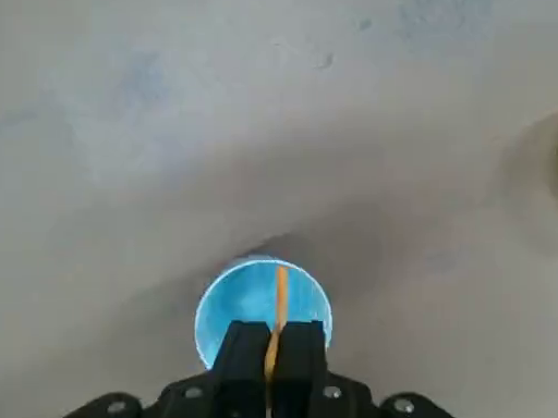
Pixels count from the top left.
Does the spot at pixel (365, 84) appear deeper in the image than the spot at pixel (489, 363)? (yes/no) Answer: no
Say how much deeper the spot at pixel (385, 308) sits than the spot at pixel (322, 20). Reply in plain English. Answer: Around 1.8 inches deeper.
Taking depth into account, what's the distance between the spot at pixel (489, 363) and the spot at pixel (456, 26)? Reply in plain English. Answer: ~10.8 inches
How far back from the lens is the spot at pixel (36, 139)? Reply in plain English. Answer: About 11.2 inches from the camera.
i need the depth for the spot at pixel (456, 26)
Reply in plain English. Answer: The depth is 11.5 inches.
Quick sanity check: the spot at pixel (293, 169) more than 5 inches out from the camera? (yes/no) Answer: yes
